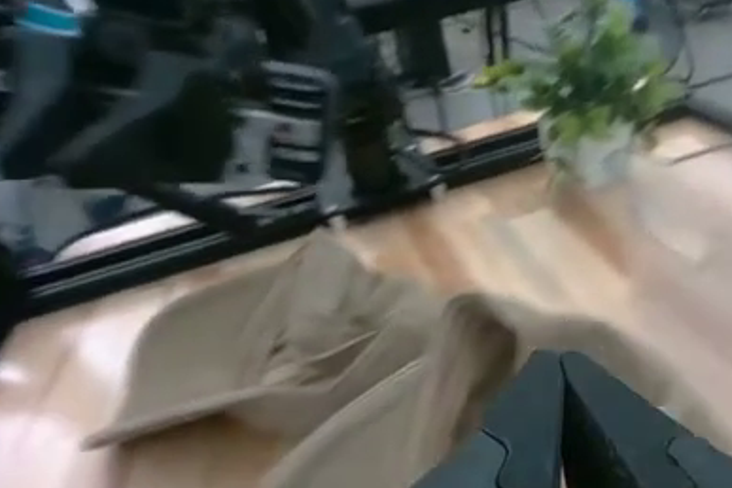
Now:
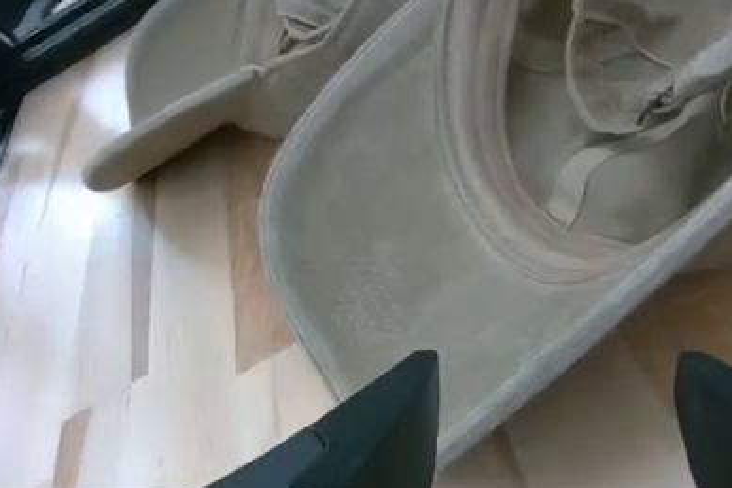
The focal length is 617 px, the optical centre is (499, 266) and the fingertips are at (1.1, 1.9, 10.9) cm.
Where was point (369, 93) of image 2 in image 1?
[351, 437]
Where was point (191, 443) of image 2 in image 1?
out of view
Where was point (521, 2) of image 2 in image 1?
[470, 384]
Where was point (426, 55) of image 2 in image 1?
[397, 415]
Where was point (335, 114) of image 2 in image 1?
[324, 449]
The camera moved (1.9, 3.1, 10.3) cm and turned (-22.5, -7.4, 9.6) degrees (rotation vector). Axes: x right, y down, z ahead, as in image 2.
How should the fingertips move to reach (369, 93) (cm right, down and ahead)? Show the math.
In image 1: (351, 437)
Lens distortion: small
Corrected for the turn = (351, 437) rotated by (22.5, 7.4, -9.6) degrees = (446, 205)
Shift in y = 205 - 93 = 112 px
Pixels from centre = 205 - 266 = -61 px
Depth = (focal length × move down - pixels from centre × move ahead) / shift = (617 × 3.1 - (-61) × 10.3) / 112 = (1912.7 - (-628.3)) / 112 = 2541 / 112 = 22.7 cm
Right of the camera = (x - centre x) × depth / focal length = (369 - 499) × 22.7 / 617 = -4.8 cm
Down from the camera = (y - centre y) × depth / focal length = (93 - 266) × 22.7 / 617 = -6.4 cm
Offset = (right, down, depth) - fingertips = (-4.8, -6.4, 22.7) - (1.1, 1.9, 10.9) = (-5.9, -8.3, 11.8) cm
If I closed now, would that point be between the fingertips? no
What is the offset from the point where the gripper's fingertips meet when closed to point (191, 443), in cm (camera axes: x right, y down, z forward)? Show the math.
In image 1: out of view, so can't triangulate
Depth ≈ 22.5 cm
Right of the camera = (x - centre x) × depth / focal length = (191 - 499) × 22.5 / 617 = -11.2 cm
Down from the camera = (y - centre y) × depth / focal length = (443 - 266) × 22.5 / 617 = 6.5 cm
Offset = (right, down, depth) - fingertips = (-11.2, 6.5, 22.5) - (1.1, 1.9, 10.9) = (-12.3, 4.6, 11.6) cm
If I closed now, would that point be between the fingertips? no
